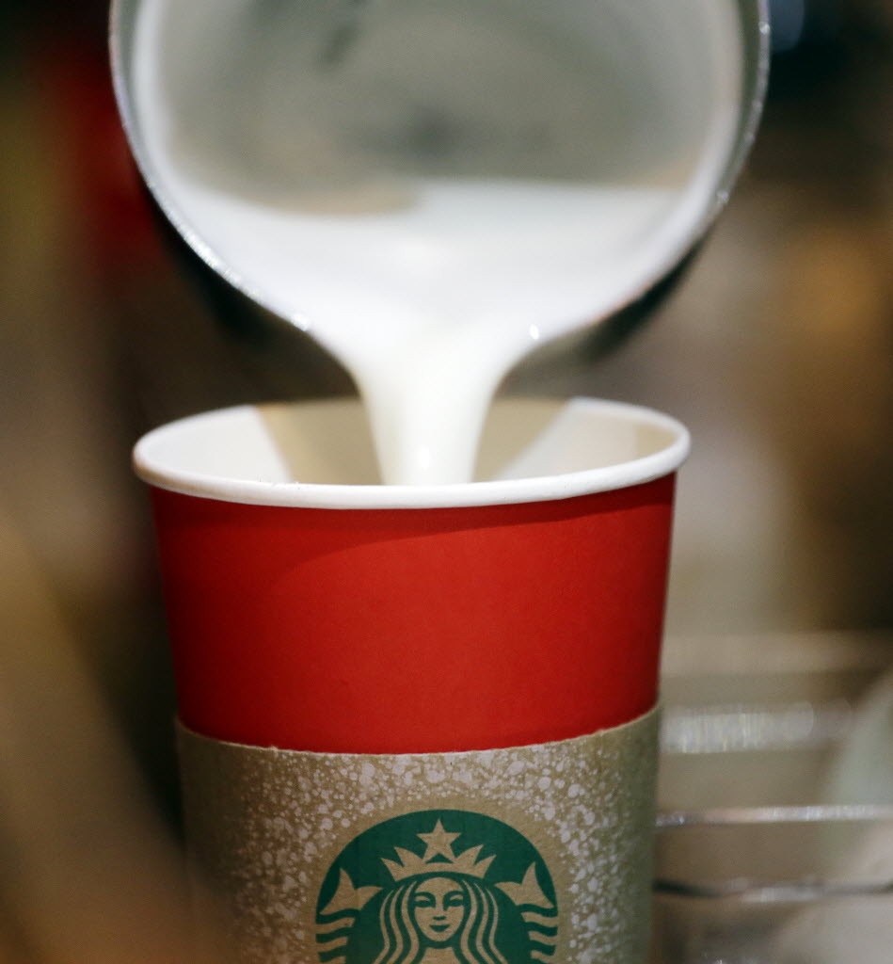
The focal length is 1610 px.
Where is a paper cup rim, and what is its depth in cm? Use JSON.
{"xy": [414, 493], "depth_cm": 25.6}
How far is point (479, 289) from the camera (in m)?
0.33
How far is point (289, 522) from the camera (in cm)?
26.2
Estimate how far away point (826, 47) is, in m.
0.33
